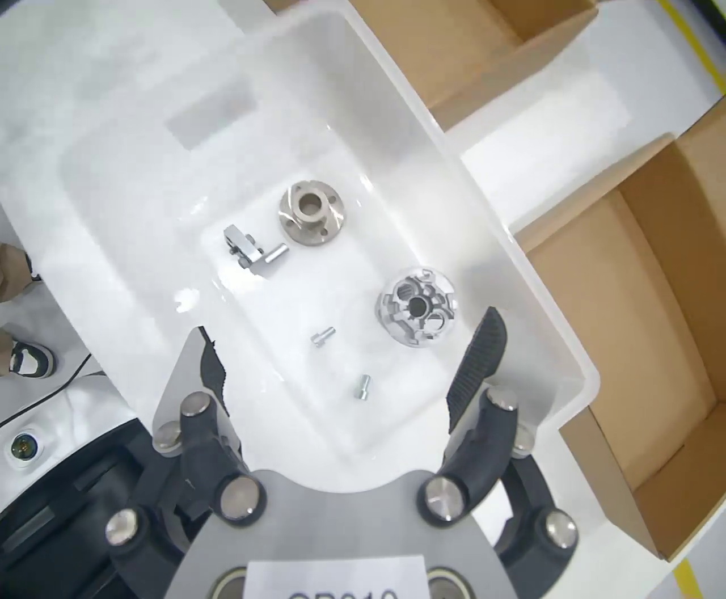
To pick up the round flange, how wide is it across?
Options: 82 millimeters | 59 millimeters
59 millimeters
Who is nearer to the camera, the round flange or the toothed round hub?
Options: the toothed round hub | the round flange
the toothed round hub
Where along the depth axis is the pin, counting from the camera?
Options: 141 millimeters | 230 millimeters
230 millimeters
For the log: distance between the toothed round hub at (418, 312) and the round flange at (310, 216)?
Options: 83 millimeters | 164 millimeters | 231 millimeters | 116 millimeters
116 millimeters
